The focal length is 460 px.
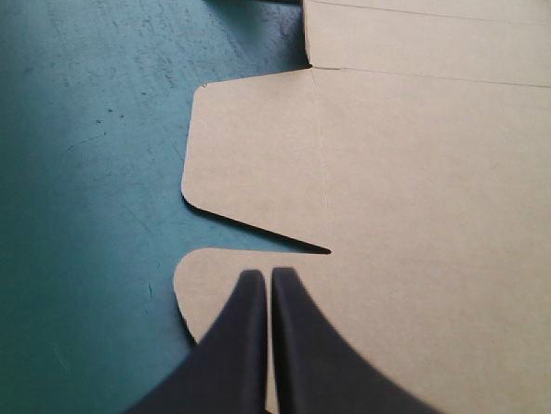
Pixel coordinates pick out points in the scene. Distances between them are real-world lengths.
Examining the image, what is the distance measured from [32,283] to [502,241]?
0.969 feet

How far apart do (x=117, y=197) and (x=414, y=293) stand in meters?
0.20

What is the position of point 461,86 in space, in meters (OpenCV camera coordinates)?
(0.164, -0.107, 0.409)

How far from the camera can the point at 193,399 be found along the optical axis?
66 millimetres

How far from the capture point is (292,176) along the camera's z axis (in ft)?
1.07

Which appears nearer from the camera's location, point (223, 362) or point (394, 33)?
point (223, 362)

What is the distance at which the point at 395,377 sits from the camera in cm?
25.7

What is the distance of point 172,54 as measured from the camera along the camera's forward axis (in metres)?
0.39

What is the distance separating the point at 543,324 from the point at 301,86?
0.24 m

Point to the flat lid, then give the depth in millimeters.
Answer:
[416,215], 322 millimeters

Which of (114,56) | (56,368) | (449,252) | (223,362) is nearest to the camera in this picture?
(223,362)

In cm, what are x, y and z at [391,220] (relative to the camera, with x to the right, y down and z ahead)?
(7.9, 0.9, 31.7)

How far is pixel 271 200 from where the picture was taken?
0.31 meters

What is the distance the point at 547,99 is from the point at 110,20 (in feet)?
1.30

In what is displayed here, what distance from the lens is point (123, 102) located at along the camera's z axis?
0.35 metres

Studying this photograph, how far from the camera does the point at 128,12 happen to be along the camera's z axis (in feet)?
1.35

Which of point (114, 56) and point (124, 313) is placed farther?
point (114, 56)

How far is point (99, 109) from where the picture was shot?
339mm
